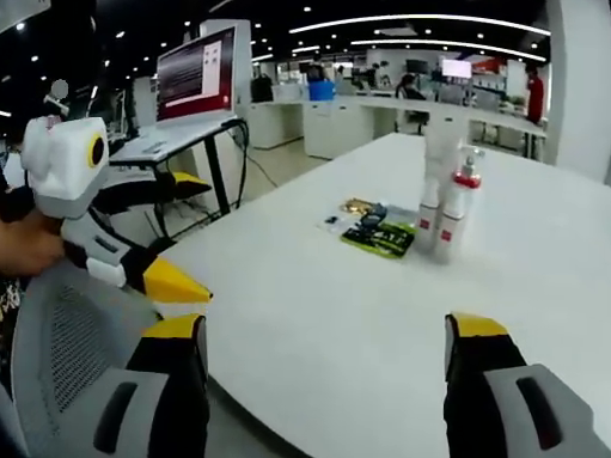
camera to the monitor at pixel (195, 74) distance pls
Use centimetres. Somewhere near 53.6 cm.
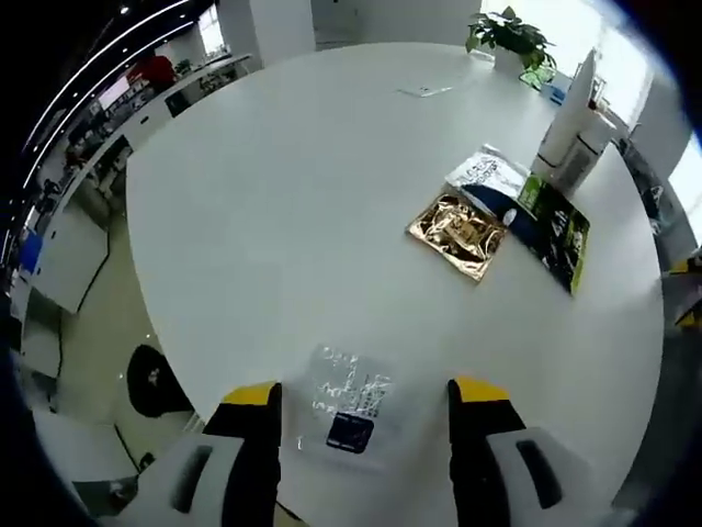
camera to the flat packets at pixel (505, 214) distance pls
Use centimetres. Somewhere near 15.8 cm.
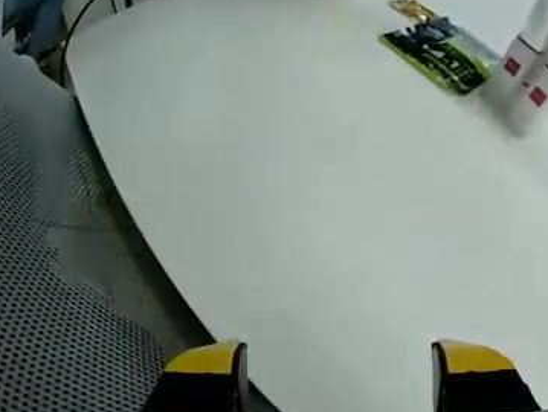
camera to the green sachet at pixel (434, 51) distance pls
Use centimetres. Somewhere near 29.6 cm.
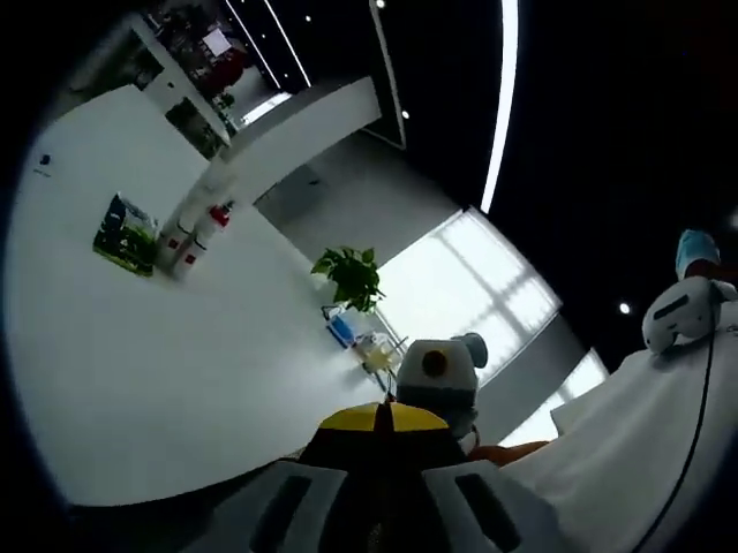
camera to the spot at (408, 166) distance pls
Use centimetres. Somewhere near 305.1 cm.
